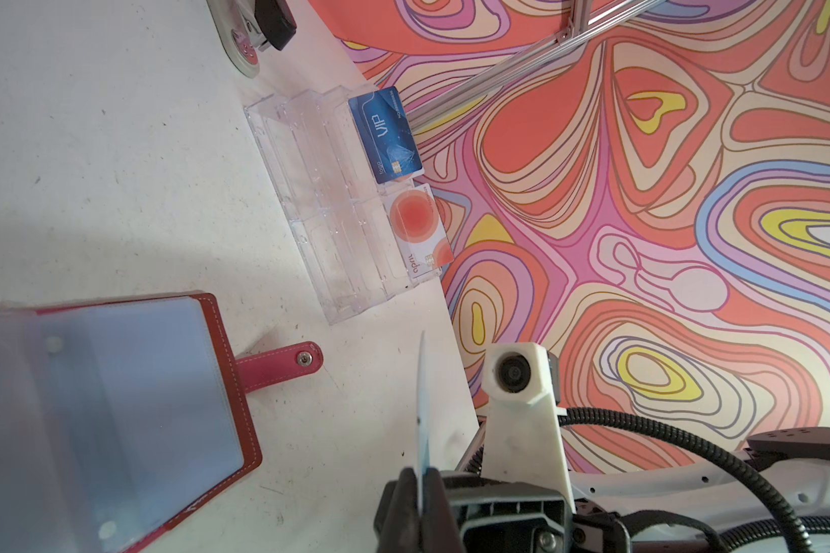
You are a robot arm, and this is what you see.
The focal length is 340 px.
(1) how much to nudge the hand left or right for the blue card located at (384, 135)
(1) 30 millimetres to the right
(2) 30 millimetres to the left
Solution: (2) 30 millimetres to the left
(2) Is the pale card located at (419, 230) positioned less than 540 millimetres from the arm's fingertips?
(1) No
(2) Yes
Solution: (2) Yes
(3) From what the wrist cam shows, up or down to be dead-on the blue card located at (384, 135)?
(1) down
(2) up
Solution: (2) up
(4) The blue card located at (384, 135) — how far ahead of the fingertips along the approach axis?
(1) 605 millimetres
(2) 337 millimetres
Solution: (2) 337 millimetres
